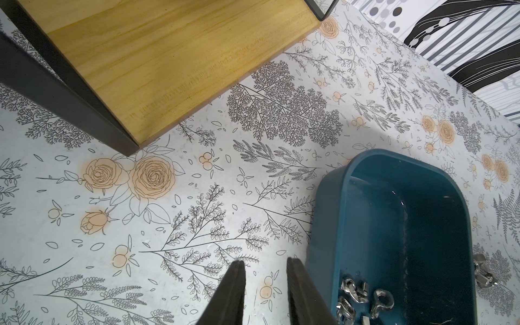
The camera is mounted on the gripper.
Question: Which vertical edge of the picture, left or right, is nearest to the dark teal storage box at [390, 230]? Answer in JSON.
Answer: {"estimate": "right"}

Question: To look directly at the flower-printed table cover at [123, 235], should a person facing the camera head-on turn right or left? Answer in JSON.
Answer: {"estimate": "right"}

